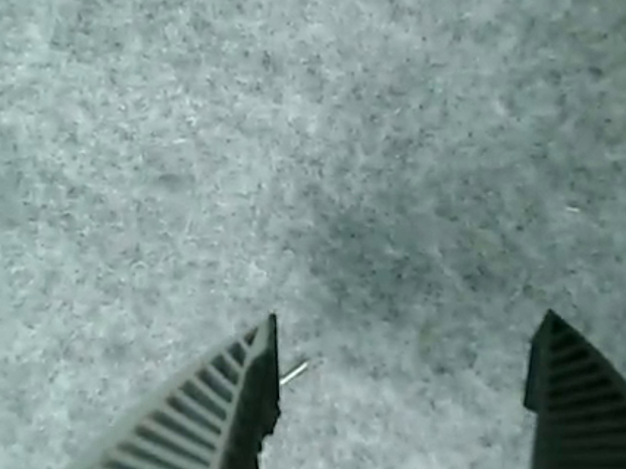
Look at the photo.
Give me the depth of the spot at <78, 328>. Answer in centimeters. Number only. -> 15.8
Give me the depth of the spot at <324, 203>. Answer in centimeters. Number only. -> 15.2
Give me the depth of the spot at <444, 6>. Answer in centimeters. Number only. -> 14.6
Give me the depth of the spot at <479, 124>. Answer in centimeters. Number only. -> 14.8
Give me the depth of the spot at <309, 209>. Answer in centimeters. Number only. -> 15.2
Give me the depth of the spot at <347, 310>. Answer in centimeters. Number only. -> 15.4
